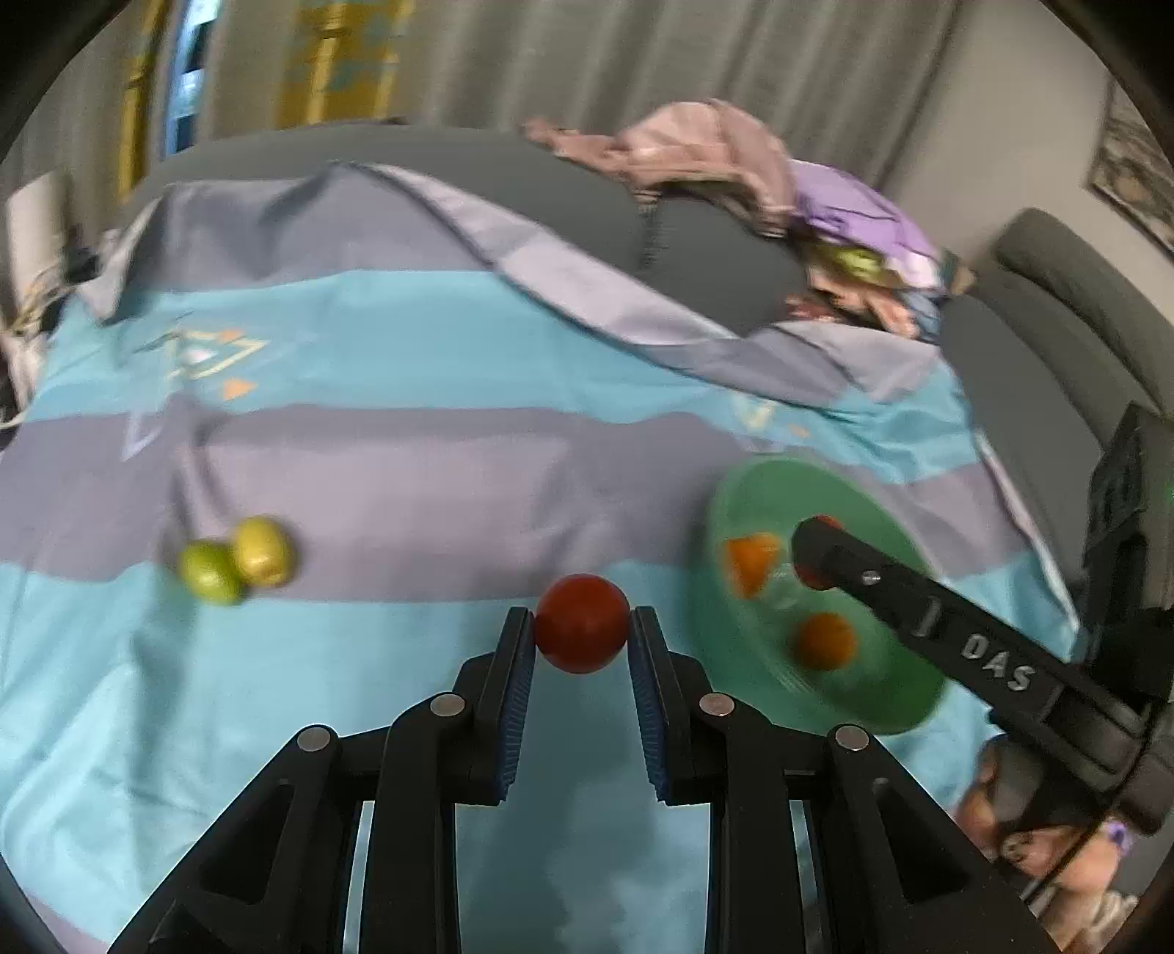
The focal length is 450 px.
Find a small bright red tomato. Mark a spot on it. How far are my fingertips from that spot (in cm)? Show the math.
Where the fingertips would meet: at (583, 621), depth ~ 13.1 cm
Small bright red tomato: at (580, 621), depth ~ 11.7 cm
Ahead = object depth - fingertip depth = 11.7 - 13.1 = -1.4 cm
Right of the fingertips ~ -0.1 cm
Down from the fingertips ~ -0.4 cm
Straight-line distance = sqrt(ahead**2 + right**2 + down**2) = sqrt((-1.4)**2 + (-0.1)**2 + (-0.4)**2) = 1.5 cm
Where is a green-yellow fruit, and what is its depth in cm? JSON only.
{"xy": [263, 551], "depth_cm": 20.2}
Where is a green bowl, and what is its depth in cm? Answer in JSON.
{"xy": [886, 690], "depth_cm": 25.1}
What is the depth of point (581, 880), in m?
0.148
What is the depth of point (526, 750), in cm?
20.2
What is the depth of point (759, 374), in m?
0.499
